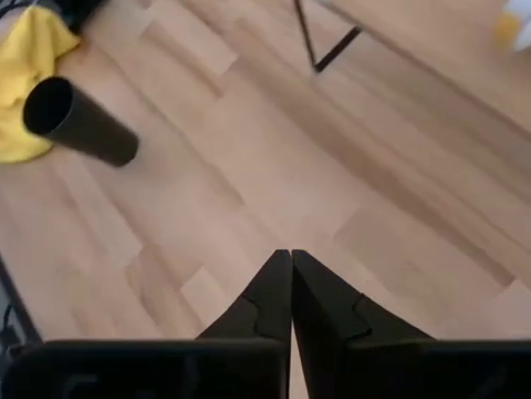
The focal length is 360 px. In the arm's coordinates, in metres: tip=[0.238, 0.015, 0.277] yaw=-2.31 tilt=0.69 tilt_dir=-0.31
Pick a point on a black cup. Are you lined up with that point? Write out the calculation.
Black cup: pixel (70, 131)
Where the gripper would land, going straight down: (361, 289)
Gap right in the picture ≈ -0.298 m
Gap up in the picture ≈ 0.171 m
Picture right, in the arm's axes = (cos(yaw), sin(yaw)) = (cos(-2.31), sin(-2.31)) = (-0.674, -0.739)
Picture up, in the arm's axes = (-sin(yaw), cos(yaw)) = (0.739, -0.674)
Move = gap right × picture right + gap up × picture up = -0.298 × (-0.674, -0.739) + 0.171 × (0.739, -0.674) = (0.327, 0.105) m
New position = tip + move = (0.238, 0.015) + (0.327, 0.105) = (0.565, 0.120) m
Length of the move = √(0.327² + 0.105²) = 0.343 m
Lined up (within 0.02 m)? 0.343 ≥ 0.02, so no
